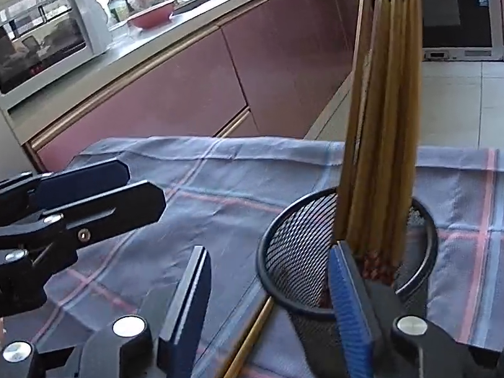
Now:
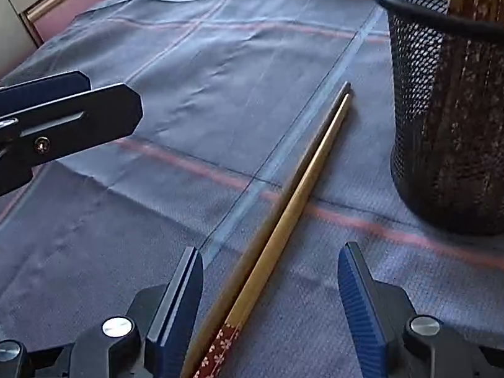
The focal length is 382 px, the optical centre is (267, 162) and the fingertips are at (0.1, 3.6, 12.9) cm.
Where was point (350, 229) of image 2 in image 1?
out of view
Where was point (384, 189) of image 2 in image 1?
[295, 358]
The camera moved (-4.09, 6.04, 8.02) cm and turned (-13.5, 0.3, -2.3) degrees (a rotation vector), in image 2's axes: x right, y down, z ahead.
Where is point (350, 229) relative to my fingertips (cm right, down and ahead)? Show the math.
Same point in image 1: out of view, so can't triangulate
Depth ≈ 16.2 cm
Right of the camera = (x - centre x) * depth / focal length = (350 - 267) * 16.2 / 382 = 3.5 cm
Down from the camera = (y - centre y) * depth / focal length = (229 - 162) * 16.2 / 382 = 2.8 cm
Offset = (right, down, depth) - fingertips = (3.5, 2.8, 16.2) - (0.1, 3.6, 12.9) = (3.4, -0.8, 3.3) cm
Is that point where the fingertips would close? no
